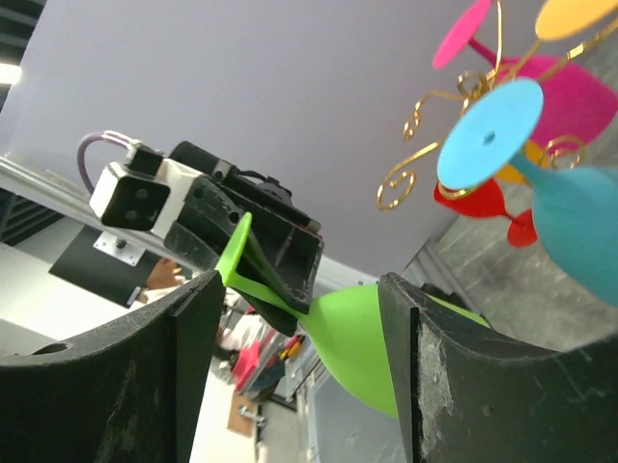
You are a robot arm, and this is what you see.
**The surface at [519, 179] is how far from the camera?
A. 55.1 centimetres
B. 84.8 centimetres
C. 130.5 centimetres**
A

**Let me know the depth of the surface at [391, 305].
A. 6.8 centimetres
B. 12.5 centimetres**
B

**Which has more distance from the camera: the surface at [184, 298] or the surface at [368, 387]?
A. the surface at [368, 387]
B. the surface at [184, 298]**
A

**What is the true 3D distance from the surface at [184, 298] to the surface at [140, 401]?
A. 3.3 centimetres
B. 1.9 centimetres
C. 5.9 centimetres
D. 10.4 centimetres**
A

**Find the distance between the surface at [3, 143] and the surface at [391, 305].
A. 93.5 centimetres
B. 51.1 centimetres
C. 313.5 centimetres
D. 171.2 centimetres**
A

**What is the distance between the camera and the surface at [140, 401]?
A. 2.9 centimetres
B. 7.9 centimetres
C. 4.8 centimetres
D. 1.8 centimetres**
B

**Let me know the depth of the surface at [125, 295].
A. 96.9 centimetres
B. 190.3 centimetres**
A

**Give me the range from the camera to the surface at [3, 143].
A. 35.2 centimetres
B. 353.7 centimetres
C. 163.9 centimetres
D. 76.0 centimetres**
D

